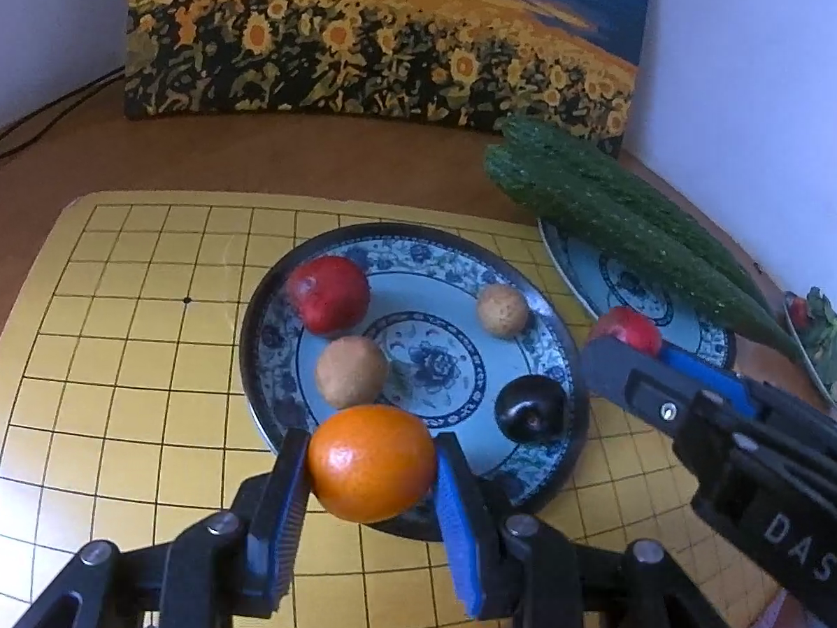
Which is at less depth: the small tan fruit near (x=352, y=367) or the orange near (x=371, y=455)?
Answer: the orange
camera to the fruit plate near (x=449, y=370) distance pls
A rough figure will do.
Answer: 0.18 m
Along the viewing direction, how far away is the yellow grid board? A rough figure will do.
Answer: 0.14 m
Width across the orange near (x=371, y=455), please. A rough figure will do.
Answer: 0.03 m
